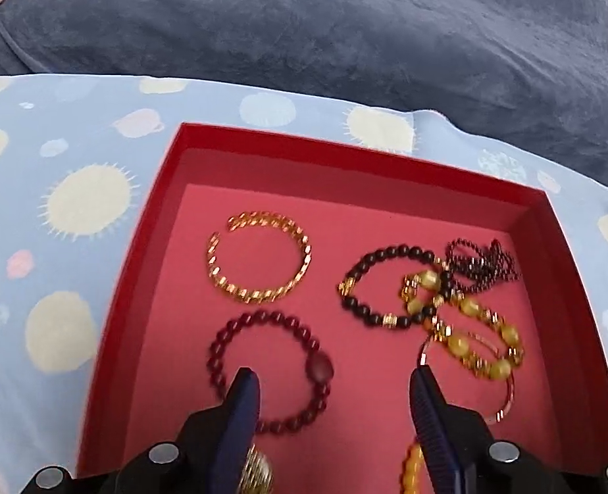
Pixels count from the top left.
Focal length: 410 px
1. quick check: pixel (191, 191) or the red tray near (133, 302) closer to cam?
The red tray near (133, 302).
2. Between pixel (285, 54) and pixel (339, 350), which is at greater depth?
Pixel (285, 54).
3. how far between the red tray near (133, 302) and pixel (191, 191)
99 mm.
4. I'd like the distance from the camera to pixel (567, 147).
743 mm.
5. depth of pixel (421, 60)
669 mm.
6. what is distance of pixel (370, 84) to the camera
698 mm.
